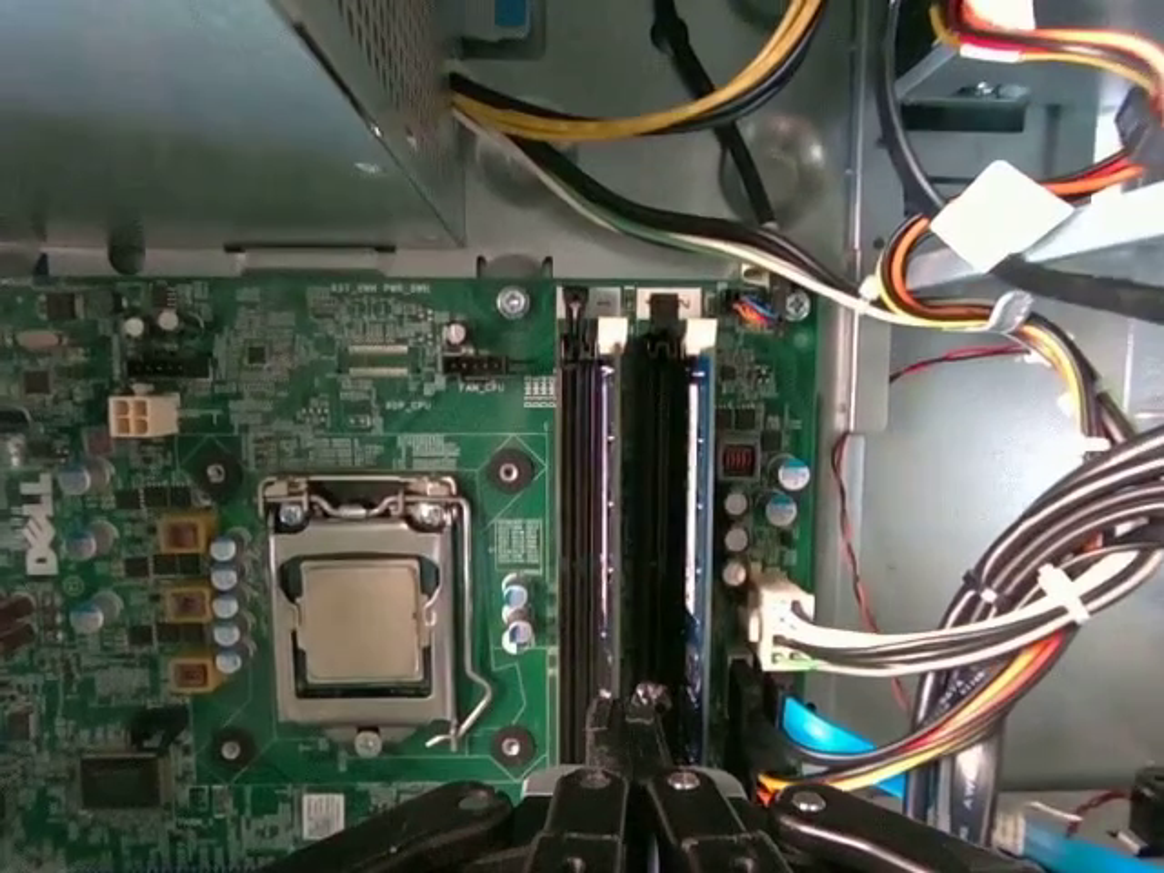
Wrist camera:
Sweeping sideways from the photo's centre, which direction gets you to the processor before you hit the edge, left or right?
left
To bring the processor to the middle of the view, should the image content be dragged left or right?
right
